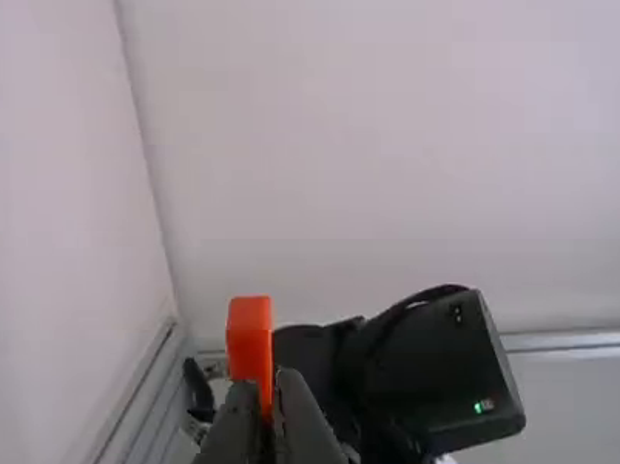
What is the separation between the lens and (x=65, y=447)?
647mm

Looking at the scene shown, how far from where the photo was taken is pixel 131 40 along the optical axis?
0.896 metres

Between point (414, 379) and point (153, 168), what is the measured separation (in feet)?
2.532

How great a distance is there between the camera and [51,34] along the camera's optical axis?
26.70 inches

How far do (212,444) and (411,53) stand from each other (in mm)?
863

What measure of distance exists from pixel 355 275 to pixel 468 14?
0.434 m

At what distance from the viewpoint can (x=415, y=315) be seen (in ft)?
0.920

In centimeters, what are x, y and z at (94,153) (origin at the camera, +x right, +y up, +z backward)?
(-28.4, 10.4, -77.0)

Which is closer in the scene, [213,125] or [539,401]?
[213,125]

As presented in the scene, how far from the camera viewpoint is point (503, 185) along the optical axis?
36.57 inches

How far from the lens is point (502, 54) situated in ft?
2.824

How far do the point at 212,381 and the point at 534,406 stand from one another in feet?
1.732

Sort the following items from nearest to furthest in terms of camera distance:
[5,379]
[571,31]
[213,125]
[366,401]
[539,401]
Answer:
[366,401]
[5,379]
[571,31]
[213,125]
[539,401]

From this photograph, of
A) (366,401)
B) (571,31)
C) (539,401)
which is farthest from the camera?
(539,401)

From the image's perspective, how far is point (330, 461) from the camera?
69mm

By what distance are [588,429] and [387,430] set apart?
2.896 ft

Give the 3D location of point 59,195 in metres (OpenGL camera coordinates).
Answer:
(-0.289, 0.042, -0.673)

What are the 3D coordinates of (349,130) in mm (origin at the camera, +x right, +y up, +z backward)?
(59, 156, -918)

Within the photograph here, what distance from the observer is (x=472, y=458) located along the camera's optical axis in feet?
3.509

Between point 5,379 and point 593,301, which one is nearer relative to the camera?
point 5,379

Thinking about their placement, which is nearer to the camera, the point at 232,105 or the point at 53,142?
the point at 53,142

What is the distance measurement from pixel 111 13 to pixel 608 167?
76.8 centimetres

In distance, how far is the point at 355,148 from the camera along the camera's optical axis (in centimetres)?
92.8
